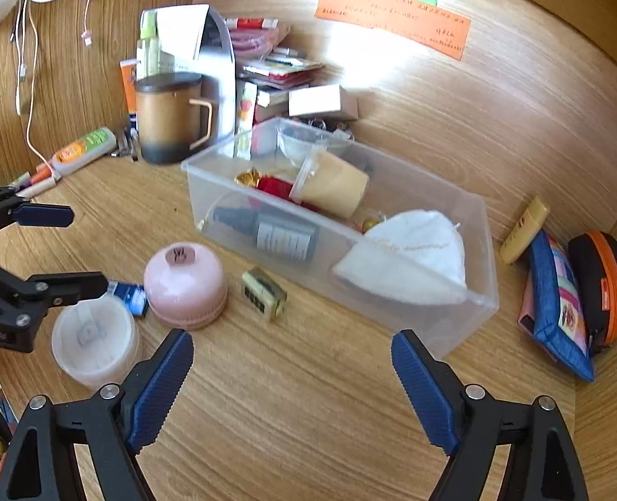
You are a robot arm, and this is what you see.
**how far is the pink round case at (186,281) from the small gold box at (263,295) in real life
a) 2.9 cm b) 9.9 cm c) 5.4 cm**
c

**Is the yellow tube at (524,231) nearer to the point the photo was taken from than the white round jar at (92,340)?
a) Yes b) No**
b

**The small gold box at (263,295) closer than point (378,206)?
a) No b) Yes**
b

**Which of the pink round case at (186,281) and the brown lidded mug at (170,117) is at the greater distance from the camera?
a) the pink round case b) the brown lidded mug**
b

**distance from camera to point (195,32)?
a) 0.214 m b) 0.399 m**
a

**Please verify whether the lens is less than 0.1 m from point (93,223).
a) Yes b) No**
b

